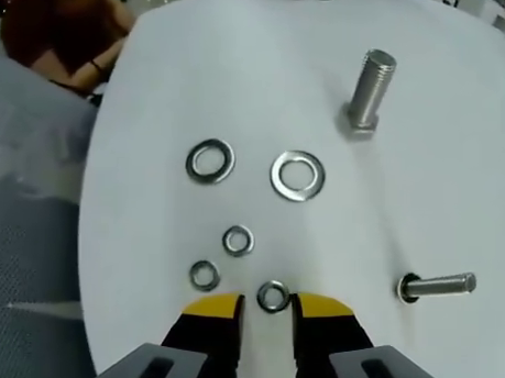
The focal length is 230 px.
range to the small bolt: 0.083 m
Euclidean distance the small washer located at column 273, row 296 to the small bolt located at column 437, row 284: 0.091 m
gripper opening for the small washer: 0.019 m
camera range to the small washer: 0.125 m
